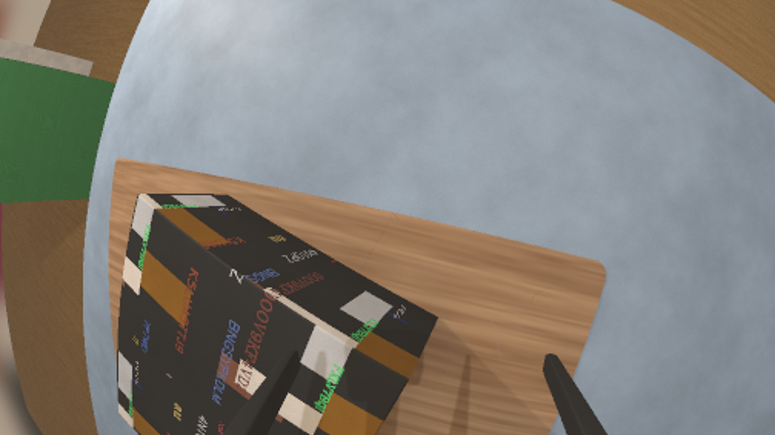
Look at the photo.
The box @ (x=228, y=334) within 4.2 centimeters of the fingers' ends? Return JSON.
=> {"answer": false}
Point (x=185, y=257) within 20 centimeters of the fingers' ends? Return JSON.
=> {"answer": true}
